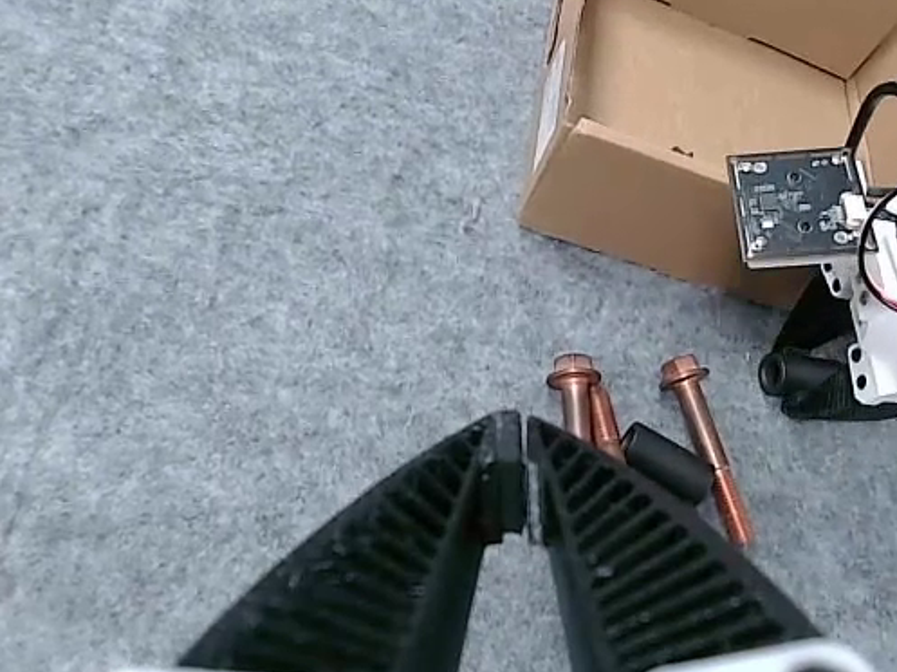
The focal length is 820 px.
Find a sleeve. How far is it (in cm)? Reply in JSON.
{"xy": [663, 457], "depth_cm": 29.5}
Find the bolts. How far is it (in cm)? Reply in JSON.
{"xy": [704, 438], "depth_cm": 31.1}
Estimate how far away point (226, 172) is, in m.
0.331
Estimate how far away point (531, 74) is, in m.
0.408
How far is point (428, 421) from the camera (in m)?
0.301
